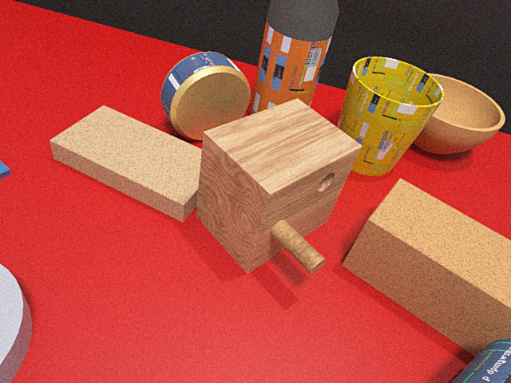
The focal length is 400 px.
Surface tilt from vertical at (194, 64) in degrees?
Roughly 68°

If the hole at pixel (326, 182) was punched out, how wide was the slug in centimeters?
Roughly 1.8 cm

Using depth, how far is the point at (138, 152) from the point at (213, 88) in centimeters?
Roughly 9.1 cm

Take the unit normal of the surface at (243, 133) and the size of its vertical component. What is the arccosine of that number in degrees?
Roughly 0°

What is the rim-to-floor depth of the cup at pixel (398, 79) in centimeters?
Roughly 8.8 cm

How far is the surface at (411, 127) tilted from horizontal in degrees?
Roughly 85°

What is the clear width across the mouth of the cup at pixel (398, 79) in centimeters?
Roughly 8.5 cm

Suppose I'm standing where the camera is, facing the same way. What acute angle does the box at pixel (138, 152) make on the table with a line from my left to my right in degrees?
Roughly 25°

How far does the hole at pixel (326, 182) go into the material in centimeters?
Roughly 0.6 cm

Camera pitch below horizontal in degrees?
Roughly 45°

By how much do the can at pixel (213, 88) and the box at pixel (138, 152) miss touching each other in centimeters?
Roughly 1.0 cm

